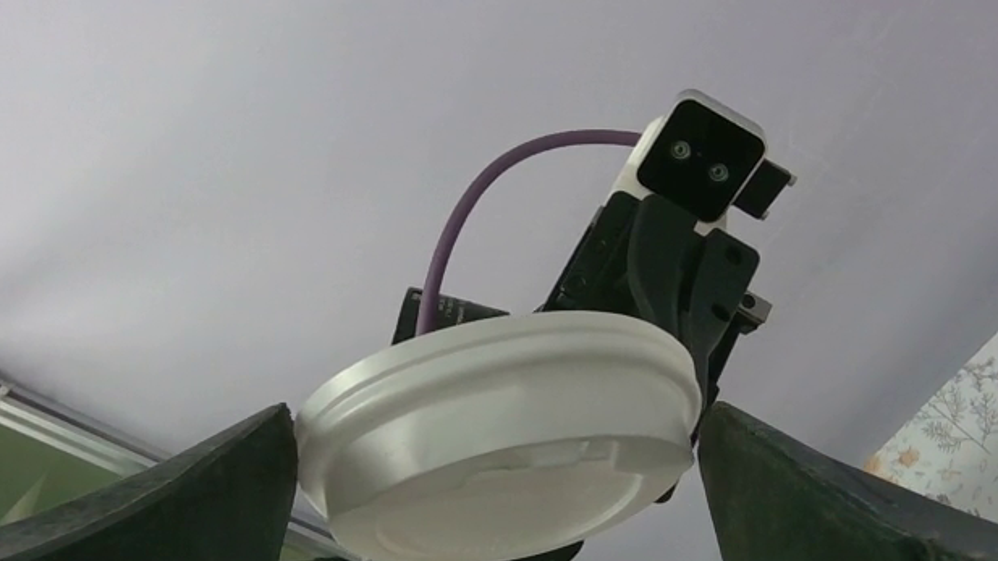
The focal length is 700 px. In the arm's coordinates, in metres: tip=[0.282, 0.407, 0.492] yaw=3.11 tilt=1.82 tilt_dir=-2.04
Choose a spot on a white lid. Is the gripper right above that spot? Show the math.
White lid: at (497, 437)
Going straight down, the gripper lands at: (613, 477)
Gap right in the image ≈ 0.005 m, ignoring height (the point only appears left of the landing spot because of the viewpoint)
Gap up in the image ≈ -0.020 m, ignoring height (the point only appears above the landing spot because of the viewpoint)
Image right, in the arm's axes = (cos(yaw), sin(yaw)) = (cos(3.11), sin(3.11)) = (-1.000, 0.032)
Image up, in the arm's axes = (-sin(yaw), cos(yaw)) = (-0.032, -1.000)
Move = gap right · image right + gap up · image up = 0.005 · (-1.000, 0.032) + (-0.020) · (-0.032, -1.000) = (-0.004, 0.020) m
Goal = tip + move = (0.282, 0.407) + (-0.004, 0.020) = (0.278, 0.427) m
Distance to move = √((-0.004)² + 0.020²) = 0.02040 m
Lined up (within 0.02 m)? 0.02040 ≥ 0.02, so no
